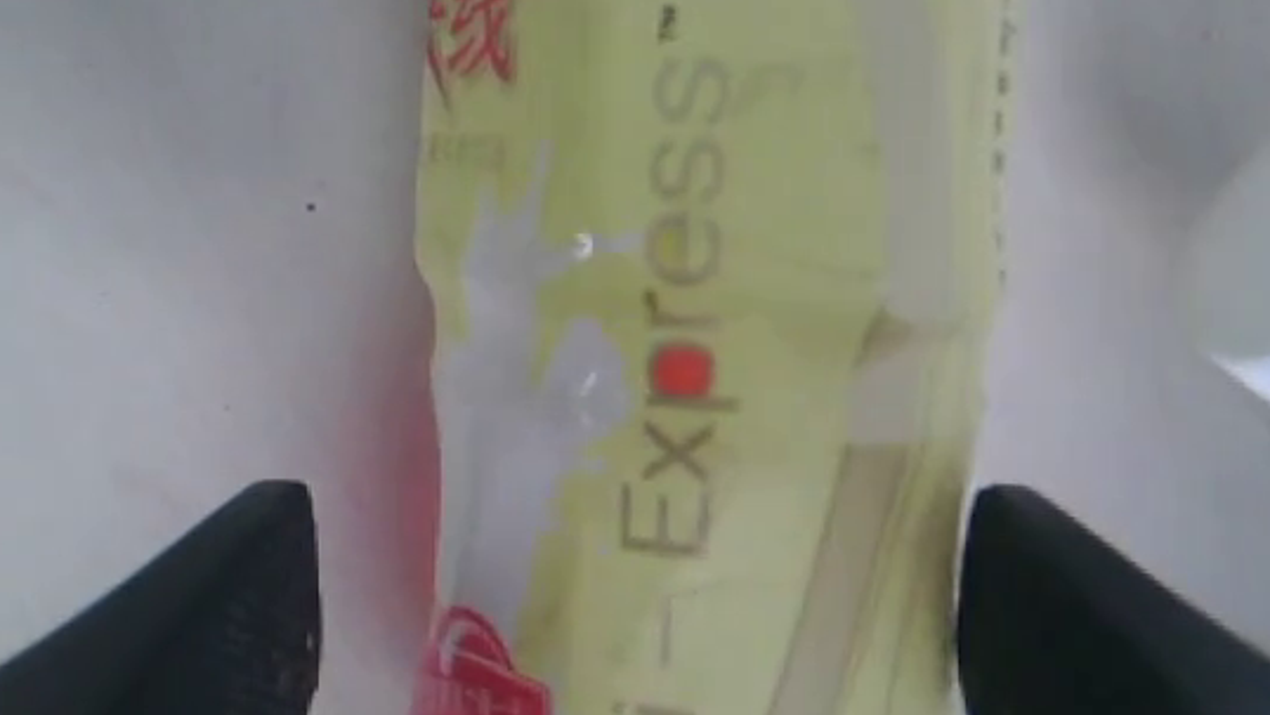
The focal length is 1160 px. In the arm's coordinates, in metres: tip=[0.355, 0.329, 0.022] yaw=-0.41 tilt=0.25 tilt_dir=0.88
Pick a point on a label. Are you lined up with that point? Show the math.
Label: at (699, 317)
Where the gripper would land: (630, 554)
Gap right in the picture ≈ 0.003 m
Gap up in the picture ≈ 0.028 m
Picture right, in the arm's axes = (cos(yaw), sin(yaw)) = (cos(-0.41), sin(-0.41)) = (0.917, -0.399)
Picture up, in the arm's axes = (-sin(yaw), cos(yaw)) = (0.399, 0.917)
Move = gap right × picture right + gap up × picture up = 0.003 × (0.917, -0.399) + 0.028 × (0.399, 0.917) = (0.014, 0.024) m
Target = tip + move = (0.355, 0.329) + (0.014, 0.024) = (0.369, 0.353) m
Length of the move = √(0.014² + 0.024²) = 0.028 m
Lined up (within 0.02 m)? 0.028 ≥ 0.02, so no
